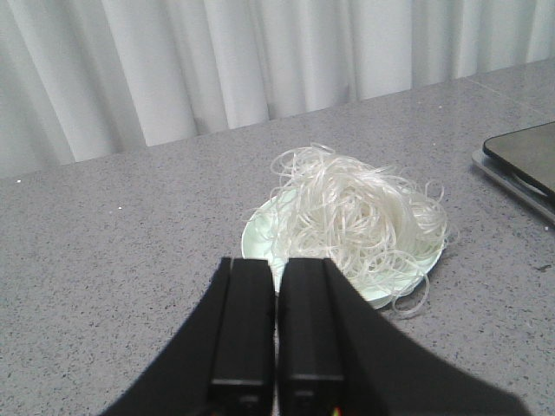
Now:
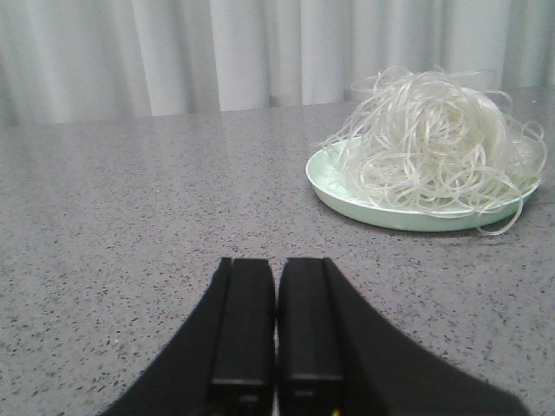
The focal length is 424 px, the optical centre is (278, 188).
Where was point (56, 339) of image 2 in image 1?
out of view
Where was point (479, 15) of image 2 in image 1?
[384, 21]
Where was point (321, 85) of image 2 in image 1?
[244, 107]
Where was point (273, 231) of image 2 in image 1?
hidden
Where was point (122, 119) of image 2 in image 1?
[44, 168]
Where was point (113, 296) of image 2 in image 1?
out of view
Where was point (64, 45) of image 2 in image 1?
out of view
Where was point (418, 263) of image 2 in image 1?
hidden
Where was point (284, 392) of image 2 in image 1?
on the gripper
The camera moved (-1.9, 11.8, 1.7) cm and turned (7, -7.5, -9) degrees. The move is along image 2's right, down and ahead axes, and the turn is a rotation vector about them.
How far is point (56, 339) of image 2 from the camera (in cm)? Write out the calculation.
Match in image 1: out of view, so can't triangulate
Depth ~ 23.0 cm
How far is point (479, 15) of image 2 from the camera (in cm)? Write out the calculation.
Match in image 1: (384, 21)
Lens distortion: small
Corrected for the turn = (384, 21) rotated by (-7, 7.5, 9) degrees = (461, 95)
Parallax in y = 95 - 15 = 80 px
Pixels from centre = 95 - 188 = -93 px
Depth = (focal length * move down - pixels from centre * move ahead) / parallax = (424 * 11.8 - (-93) * 1.7) / 80 = (5003.2 - (-158.1)) / 80 = 5161.3 / 80 = 64.5 cm
